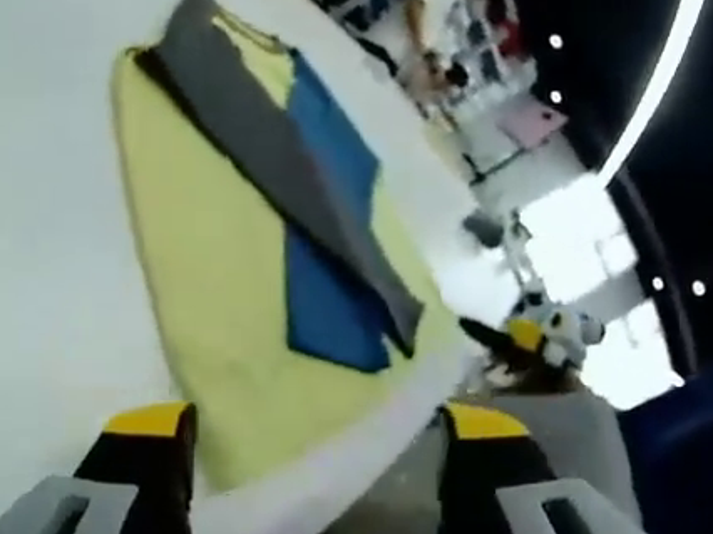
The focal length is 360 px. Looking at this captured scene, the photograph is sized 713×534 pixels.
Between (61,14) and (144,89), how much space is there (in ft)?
0.294

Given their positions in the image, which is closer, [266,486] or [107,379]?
[107,379]

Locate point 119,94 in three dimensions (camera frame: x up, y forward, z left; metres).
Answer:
(0.095, 0.147, 0.128)

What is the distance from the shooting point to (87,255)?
0.108 meters

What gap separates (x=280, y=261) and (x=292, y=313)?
33 mm

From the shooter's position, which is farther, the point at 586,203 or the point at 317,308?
the point at 586,203

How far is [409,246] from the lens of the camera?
0.423 metres

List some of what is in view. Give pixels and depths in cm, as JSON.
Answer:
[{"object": "folded garment", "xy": [240, 236], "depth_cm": 18.7}]

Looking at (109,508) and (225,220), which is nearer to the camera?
(109,508)

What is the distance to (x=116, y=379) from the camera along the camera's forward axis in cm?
9.9

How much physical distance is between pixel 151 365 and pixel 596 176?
18.720 feet

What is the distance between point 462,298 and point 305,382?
17.04 inches

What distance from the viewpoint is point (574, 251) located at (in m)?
4.486

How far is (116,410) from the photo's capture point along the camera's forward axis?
9.4cm

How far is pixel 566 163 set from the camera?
14.794 feet

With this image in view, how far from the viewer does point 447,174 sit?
1256 millimetres

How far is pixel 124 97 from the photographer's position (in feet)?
0.487

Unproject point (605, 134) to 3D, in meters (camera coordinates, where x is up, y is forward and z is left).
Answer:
(1.770, 3.858, -3.561)
